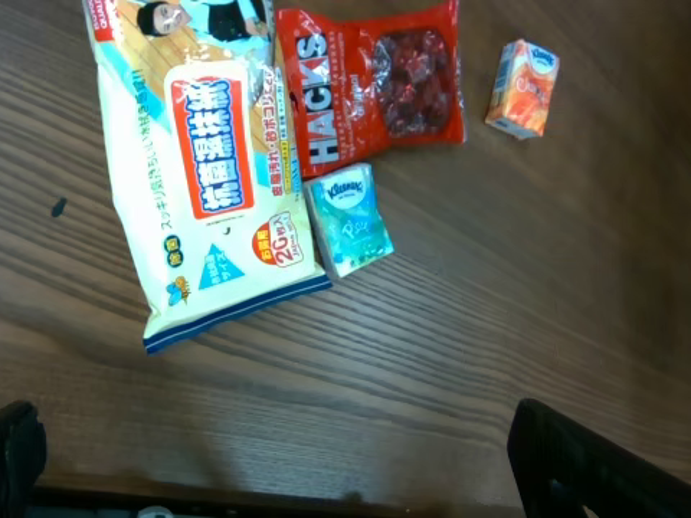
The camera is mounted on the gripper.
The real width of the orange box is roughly 5.2 cm.
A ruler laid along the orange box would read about 7.7 cm.
